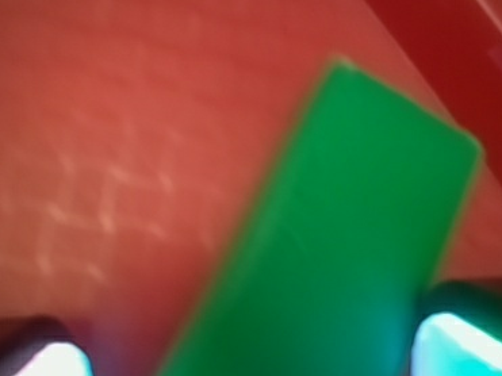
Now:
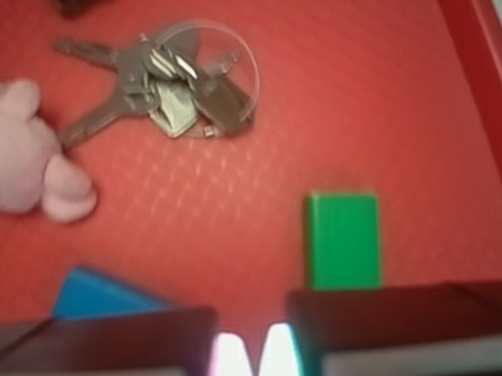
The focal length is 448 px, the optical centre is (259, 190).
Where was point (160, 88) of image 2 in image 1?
out of view
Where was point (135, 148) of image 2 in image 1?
out of view
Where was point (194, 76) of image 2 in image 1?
out of view
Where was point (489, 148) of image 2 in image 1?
[486, 139]
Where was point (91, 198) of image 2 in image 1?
out of view
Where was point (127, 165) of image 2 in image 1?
out of view
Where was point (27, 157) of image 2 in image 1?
out of view
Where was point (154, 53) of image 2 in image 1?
out of view
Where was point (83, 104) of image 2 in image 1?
out of view
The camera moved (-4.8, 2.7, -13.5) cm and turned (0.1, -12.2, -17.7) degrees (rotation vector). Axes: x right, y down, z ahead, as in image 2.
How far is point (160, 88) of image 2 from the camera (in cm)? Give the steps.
In image 1: out of view, so can't triangulate
Depth by eye ≈ 19.1 cm
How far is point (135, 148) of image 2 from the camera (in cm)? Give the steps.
In image 1: out of view, so can't triangulate
Depth by eye ≈ 19.2 cm
